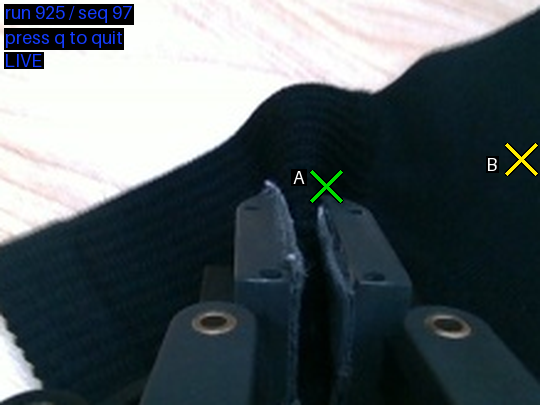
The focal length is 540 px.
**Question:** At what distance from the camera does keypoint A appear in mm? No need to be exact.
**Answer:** Roughly 105 millimetres.

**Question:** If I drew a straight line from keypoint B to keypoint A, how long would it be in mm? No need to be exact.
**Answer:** Roughly 41 millimetres.

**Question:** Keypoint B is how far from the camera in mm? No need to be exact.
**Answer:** Roughly 110 millimetres.

